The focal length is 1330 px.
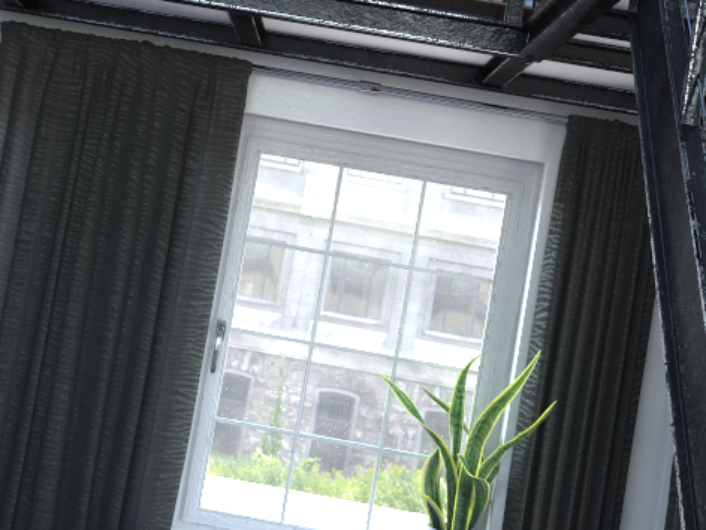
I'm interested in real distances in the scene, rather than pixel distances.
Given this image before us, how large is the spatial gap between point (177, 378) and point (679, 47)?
2746mm

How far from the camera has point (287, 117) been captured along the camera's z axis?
4.88 meters

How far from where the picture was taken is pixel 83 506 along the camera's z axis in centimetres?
477

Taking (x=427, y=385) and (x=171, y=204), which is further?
(x=427, y=385)

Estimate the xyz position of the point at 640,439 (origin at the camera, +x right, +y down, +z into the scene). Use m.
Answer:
(1.03, 0.62, 4.94)

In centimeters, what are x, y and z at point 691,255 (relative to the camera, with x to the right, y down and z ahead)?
(54, -2, 217)

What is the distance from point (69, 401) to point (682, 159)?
3.07 meters

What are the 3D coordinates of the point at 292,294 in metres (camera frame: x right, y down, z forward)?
(-0.23, 0.11, 5.04)

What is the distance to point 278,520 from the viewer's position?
5.06 m

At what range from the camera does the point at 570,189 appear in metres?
4.80

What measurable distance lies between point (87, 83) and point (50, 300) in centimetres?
80

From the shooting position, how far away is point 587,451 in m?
4.84

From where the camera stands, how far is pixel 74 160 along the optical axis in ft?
15.6

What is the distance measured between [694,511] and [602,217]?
115 inches

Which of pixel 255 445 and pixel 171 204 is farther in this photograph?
pixel 255 445

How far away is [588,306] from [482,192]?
0.59 metres

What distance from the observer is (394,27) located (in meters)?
3.96

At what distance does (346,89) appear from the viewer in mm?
4887

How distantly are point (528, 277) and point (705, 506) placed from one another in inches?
120

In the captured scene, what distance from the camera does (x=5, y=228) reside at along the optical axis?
4.75 m
